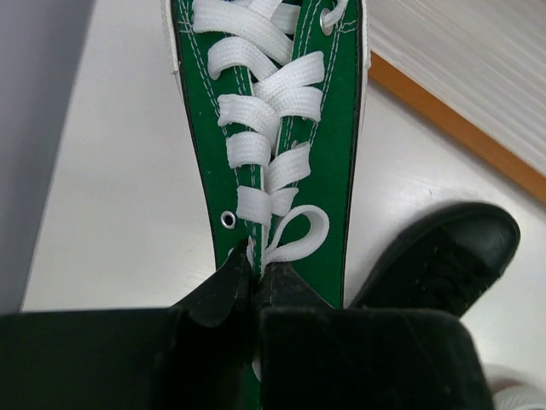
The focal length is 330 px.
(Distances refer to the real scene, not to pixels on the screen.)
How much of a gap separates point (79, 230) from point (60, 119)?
0.121m

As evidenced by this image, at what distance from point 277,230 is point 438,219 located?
0.234m

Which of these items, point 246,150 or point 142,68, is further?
point 142,68

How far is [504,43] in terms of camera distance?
1.048ft

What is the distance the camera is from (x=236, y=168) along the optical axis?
4.83 inches

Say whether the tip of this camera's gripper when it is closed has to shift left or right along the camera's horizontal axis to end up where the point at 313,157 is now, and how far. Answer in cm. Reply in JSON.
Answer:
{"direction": "right", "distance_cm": 2.0}

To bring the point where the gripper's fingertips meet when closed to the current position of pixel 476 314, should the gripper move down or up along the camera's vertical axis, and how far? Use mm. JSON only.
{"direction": "down", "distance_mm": 90}

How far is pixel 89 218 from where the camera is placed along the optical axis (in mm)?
356

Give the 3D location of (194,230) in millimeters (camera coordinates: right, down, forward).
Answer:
(-85, 21, 350)

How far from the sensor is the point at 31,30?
1.062ft

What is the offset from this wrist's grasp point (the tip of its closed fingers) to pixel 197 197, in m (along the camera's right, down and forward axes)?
(-0.075, -0.029, 0.199)

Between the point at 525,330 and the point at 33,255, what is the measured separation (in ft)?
1.732

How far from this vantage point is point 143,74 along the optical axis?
0.346m

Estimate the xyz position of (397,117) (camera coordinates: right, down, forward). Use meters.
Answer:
(0.122, -0.092, 0.332)

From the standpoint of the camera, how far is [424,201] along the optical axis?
0.334 m

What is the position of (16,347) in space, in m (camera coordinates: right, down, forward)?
(-0.025, 0.013, 0.032)

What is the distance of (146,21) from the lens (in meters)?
0.344

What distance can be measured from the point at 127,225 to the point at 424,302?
30.0cm

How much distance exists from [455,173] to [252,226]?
285 millimetres

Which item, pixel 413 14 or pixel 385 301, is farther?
pixel 413 14

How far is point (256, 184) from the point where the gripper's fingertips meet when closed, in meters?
0.039

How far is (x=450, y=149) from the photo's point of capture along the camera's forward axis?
33.0cm

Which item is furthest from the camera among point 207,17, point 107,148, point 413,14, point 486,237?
point 107,148

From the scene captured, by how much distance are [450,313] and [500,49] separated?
0.256 m

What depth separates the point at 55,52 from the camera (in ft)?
1.135

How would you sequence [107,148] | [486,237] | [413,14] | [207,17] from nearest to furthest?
[207,17]
[486,237]
[413,14]
[107,148]
